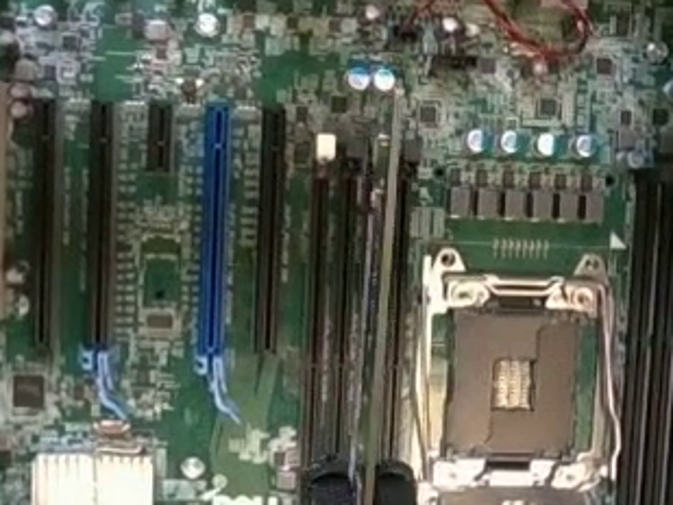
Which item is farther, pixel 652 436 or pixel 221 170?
pixel 652 436

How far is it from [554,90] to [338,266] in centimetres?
10.6

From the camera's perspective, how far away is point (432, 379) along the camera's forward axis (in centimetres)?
32.8

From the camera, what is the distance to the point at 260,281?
0.309 meters

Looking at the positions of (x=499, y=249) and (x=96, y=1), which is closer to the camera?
(x=96, y=1)

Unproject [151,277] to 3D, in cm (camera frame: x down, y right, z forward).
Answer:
(0.9, -6.9, 31.5)

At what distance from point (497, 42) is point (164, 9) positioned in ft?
0.407

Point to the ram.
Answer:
[380,288]

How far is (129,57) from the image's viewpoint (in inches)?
12.16

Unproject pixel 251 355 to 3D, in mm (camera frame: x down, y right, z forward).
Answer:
(39, -32, 321)

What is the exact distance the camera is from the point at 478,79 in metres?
0.324

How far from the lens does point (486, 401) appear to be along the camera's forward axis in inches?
13.01

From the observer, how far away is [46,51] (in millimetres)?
305

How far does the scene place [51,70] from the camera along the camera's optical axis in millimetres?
305

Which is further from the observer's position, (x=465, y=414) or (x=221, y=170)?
(x=465, y=414)

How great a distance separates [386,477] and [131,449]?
0.185 meters

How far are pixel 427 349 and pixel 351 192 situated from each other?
0.066 m

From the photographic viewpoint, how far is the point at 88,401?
0.315 m
